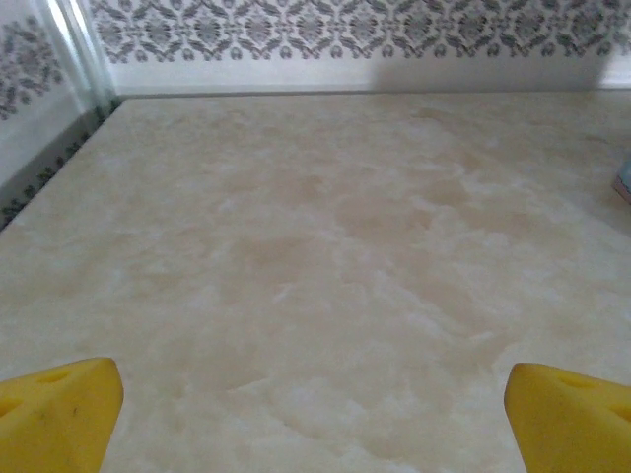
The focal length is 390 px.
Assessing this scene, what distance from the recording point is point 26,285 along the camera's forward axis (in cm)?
26.0

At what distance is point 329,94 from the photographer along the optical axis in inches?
18.65

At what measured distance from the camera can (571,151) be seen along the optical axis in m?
0.354

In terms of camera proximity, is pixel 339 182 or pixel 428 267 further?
pixel 339 182

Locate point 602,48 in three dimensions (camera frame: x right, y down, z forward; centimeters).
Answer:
(32.8, -21.3, 42.8)

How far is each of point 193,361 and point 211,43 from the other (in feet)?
1.280

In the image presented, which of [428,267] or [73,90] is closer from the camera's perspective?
[428,267]

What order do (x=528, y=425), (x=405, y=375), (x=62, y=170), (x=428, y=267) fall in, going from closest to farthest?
(x=528, y=425)
(x=405, y=375)
(x=428, y=267)
(x=62, y=170)

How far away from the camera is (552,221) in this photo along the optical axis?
0.285m

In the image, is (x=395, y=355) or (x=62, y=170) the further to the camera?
(x=62, y=170)

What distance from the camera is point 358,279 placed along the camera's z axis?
251 mm

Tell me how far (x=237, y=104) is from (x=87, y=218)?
22.5 cm

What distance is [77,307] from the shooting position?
244 millimetres

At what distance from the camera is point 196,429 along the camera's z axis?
186 mm

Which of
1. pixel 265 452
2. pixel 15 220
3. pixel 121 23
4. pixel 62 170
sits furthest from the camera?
pixel 121 23

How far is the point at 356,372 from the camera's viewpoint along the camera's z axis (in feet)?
0.669

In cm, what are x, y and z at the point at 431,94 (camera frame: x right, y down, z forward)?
(14.5, -17.3, 45.8)

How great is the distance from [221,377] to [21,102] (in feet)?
1.256

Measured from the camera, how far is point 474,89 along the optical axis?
467mm

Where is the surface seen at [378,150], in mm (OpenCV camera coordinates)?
(65, -85, 368)

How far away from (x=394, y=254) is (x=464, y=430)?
118 mm

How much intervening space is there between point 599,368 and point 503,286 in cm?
6.4

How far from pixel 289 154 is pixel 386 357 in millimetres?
225
